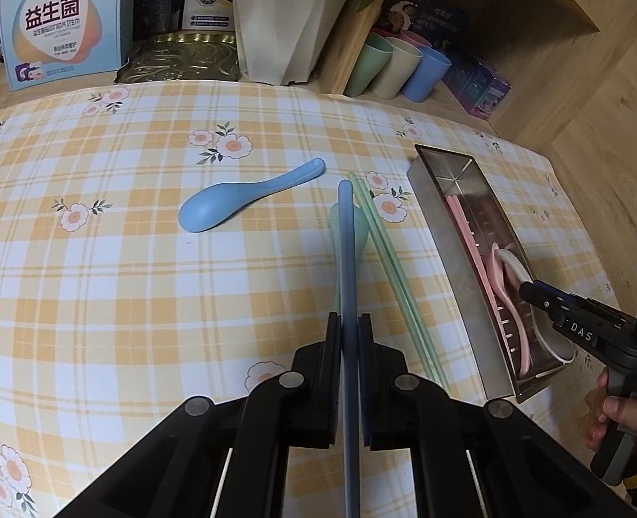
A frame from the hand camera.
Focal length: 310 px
Guess how far the surface at column 425, row 50 is from the lens. Measure in m. Roughly is fine. Just the number.
0.45
From where the camera stands, is the surface at column 462, row 103 or the surface at column 565, row 371 closer?
surface at column 565, row 371
When you look at this picture and think about how far things are from the camera, which would you say is nearer, the surface at column 253, row 99 or the surface at column 306, row 199?
surface at column 306, row 199
Say the depth of the surface at column 357, row 143. Measure in m. Roughly is fine. Just the number.
0.35
Give the 3D distance separating the surface at column 253, row 99 and the surface at column 357, row 143. Measure in m. Roughly is fine. Just the number.
0.14
i need the depth for the surface at column 429, row 103
Measure in m. Roughly is fine. Just the number.
0.53
